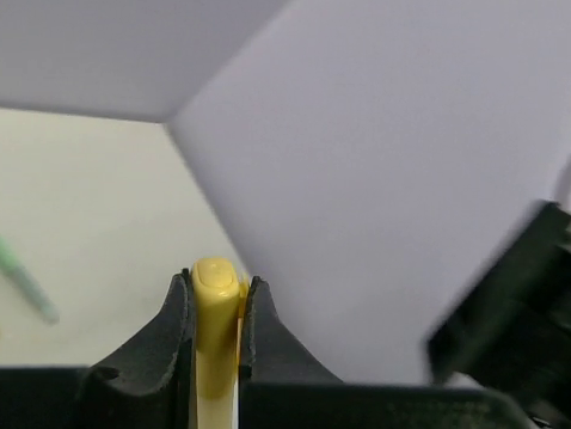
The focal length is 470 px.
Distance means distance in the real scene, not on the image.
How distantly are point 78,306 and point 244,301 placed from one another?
1.580 feet

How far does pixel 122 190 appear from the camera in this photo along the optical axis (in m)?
0.73

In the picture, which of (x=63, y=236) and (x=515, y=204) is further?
(x=515, y=204)

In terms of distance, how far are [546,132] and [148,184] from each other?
0.61 meters

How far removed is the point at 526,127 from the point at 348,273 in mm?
356

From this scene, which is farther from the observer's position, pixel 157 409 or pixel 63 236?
pixel 63 236

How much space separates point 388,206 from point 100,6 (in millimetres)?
524

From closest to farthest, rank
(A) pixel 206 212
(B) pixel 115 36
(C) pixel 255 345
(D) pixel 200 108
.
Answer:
(C) pixel 255 345, (B) pixel 115 36, (A) pixel 206 212, (D) pixel 200 108

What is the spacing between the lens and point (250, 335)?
9.6 cm

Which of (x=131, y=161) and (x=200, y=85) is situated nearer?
(x=131, y=161)

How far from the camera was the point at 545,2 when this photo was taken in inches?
26.40

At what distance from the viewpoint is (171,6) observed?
0.68m

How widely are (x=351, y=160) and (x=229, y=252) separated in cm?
27.6

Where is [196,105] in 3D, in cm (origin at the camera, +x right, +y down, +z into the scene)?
(-18.0, -21.8, 93.9)

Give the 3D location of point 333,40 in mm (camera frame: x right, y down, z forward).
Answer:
(80, -294, 808)

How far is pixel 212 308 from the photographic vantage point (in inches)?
5.22

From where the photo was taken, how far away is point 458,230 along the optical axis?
754mm

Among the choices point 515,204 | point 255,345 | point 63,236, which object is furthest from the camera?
point 515,204

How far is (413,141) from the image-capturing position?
0.77 m

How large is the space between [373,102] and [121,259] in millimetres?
474

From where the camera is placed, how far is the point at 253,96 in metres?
0.88

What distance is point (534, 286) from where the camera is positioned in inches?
9.68

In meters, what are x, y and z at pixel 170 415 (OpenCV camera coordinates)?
(-0.017, 0.030, 0.068)
